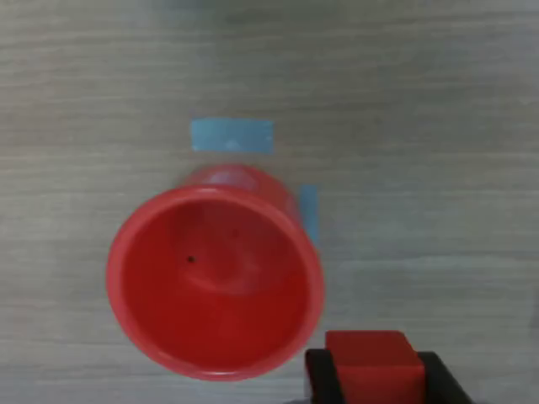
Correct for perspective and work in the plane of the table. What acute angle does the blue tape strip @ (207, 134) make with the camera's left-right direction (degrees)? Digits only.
2
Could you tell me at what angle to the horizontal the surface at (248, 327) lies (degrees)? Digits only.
83
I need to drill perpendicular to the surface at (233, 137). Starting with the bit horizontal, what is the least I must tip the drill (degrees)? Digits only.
89
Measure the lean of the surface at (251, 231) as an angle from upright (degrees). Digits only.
83
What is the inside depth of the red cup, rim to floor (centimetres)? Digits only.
7.5
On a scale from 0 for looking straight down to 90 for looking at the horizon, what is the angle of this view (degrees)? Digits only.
19
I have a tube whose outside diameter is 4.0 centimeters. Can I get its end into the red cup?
yep
